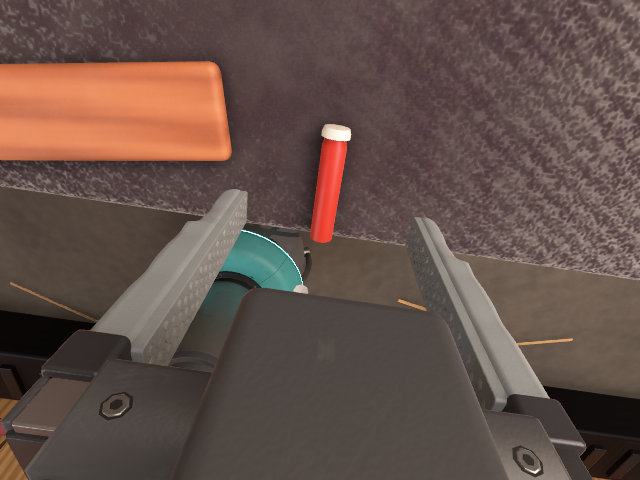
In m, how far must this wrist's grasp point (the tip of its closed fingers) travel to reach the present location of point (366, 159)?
0.160

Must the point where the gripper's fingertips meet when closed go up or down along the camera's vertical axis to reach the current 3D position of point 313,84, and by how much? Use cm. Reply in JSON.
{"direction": "up", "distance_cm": 11.9}

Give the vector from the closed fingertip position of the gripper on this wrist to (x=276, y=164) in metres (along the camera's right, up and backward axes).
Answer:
(-0.045, 0.060, -0.149)

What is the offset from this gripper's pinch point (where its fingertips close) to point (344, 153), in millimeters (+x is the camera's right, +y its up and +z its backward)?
(17, 64, -122)

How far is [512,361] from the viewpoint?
0.088 meters

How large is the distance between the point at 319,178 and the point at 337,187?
0.018 meters

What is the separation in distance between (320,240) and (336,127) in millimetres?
107

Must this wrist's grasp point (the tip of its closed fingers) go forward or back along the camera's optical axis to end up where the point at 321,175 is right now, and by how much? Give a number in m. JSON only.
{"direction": "forward", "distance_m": 0.131}

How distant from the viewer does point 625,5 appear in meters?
0.245

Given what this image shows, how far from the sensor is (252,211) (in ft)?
1.123

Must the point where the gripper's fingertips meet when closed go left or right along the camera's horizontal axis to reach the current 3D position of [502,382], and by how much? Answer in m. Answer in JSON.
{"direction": "right", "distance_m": 0.040}

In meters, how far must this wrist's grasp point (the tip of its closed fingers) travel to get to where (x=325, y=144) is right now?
0.138

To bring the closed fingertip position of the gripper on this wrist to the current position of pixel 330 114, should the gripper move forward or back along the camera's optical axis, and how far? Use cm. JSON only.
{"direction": "forward", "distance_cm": 12.4}

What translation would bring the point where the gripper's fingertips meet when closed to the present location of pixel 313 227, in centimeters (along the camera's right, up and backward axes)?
(-1.1, 0.2, -15.9)

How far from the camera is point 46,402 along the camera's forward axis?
0.061 meters

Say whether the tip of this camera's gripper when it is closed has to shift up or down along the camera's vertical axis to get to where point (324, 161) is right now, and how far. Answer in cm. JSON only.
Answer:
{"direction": "up", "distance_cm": 5.7}

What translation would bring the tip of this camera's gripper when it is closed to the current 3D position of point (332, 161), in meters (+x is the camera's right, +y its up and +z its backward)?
(0.006, 0.057, -0.121)

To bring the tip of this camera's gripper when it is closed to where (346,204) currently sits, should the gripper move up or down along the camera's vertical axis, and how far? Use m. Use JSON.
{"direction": "up", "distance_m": 0.025}

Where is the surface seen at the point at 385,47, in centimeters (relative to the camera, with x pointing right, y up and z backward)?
(5.2, 15.1, -26.6)

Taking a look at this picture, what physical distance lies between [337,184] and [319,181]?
0.054 feet
